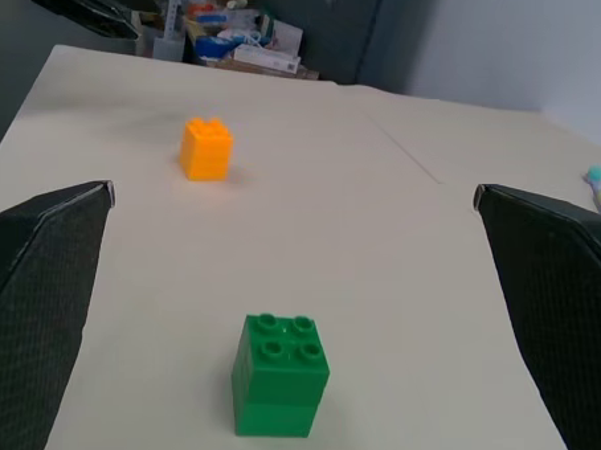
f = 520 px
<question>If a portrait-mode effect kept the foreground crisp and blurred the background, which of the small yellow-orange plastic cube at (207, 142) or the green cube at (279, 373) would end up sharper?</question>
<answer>the green cube</answer>
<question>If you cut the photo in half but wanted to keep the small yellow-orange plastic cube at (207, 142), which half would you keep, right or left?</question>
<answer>left</answer>
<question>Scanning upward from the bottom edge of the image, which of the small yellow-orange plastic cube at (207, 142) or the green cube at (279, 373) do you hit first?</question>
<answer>the green cube</answer>
